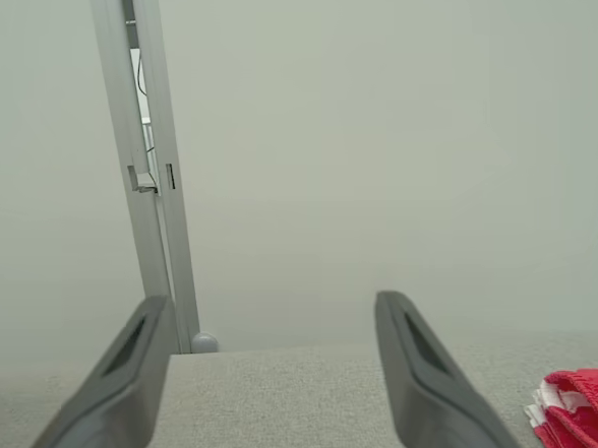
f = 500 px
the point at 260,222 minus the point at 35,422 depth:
0.36 m
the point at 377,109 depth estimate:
0.67 m
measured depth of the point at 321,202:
0.70 m
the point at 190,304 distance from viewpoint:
0.74 m
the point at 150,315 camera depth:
0.10 m
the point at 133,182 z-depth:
0.68 m
